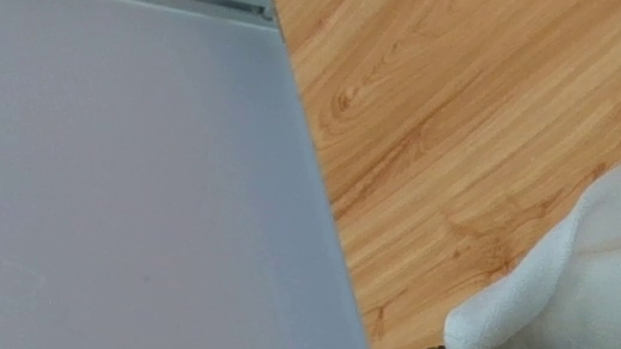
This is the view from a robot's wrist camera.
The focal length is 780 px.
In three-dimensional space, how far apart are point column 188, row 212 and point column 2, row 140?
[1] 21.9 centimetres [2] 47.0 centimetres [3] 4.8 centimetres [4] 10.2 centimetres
4
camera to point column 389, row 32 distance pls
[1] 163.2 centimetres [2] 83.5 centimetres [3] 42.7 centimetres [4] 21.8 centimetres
3
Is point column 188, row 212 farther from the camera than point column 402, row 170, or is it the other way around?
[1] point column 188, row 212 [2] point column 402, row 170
1
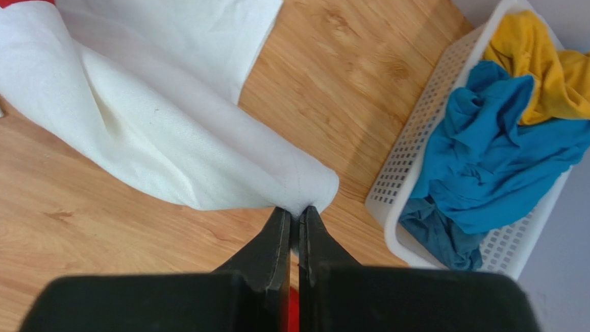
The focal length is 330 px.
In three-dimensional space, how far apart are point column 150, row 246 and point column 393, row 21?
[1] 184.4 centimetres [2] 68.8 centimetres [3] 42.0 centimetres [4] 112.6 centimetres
3
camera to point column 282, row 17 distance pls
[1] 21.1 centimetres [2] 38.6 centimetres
2
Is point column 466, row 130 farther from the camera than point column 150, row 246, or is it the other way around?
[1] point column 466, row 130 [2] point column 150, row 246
2
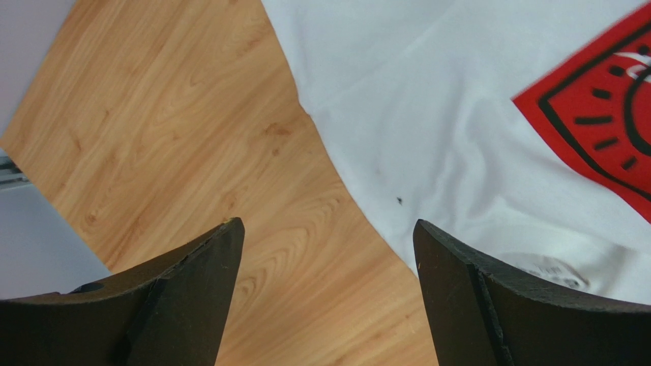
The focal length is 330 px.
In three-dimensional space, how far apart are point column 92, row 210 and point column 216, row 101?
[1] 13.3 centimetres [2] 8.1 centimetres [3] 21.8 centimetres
3
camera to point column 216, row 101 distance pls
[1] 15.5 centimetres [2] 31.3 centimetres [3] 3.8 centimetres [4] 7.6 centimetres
2
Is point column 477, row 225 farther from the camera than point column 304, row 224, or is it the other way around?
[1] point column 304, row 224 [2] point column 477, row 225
1
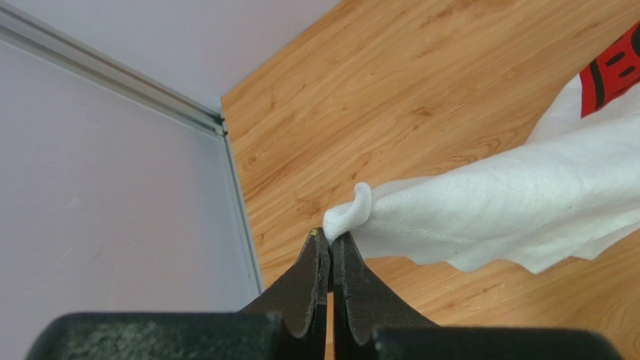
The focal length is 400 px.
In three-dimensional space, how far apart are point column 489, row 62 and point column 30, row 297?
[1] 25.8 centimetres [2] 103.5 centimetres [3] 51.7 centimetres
3
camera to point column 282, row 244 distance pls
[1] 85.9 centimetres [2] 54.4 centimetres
2
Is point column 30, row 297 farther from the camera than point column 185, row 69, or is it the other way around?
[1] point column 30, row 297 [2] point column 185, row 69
2
